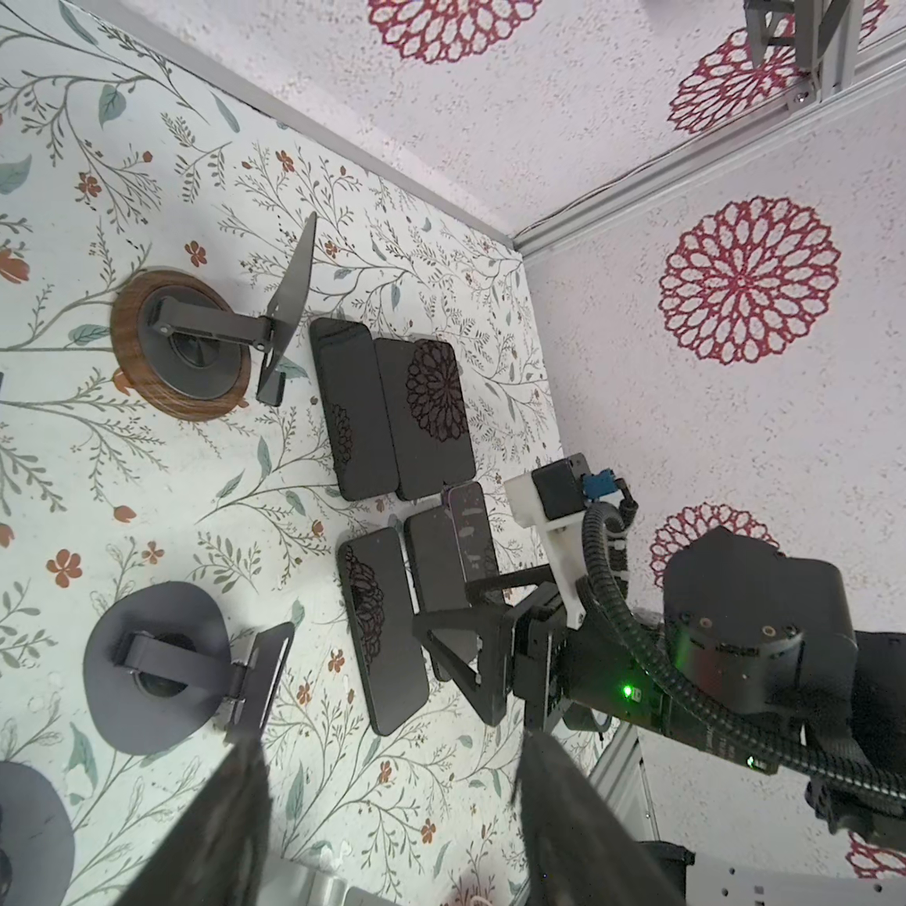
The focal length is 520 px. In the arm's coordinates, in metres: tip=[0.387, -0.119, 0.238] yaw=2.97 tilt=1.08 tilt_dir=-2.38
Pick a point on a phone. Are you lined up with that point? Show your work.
Phone: at (349, 382)
Spot straight below the gripper: (11, 702)
Gap right in the image ~ 0.198 m
Gap up in the image ~ 0.226 m
Image right, in the arm's axes = (cos(yaw), sin(yaw)) = (cos(2.97), sin(2.97)) = (-0.985, 0.171)
Image up, in the arm's axes = (-sin(yaw), cos(yaw)) = (-0.171, -0.985)
Move = gap right * image right + gap up * image up = 0.198 * (-0.985, 0.171) + 0.226 * (-0.171, -0.985) = (-0.234, -0.189) m
Target = tip + move = (0.387, -0.119) + (-0.234, -0.189) = (0.153, -0.308) m
Length of the move = sqrt((-0.234)**2 + (-0.189)**2) = 0.301 m
Lined up (within 0.02 m)? 0.301 >= 0.02, so no
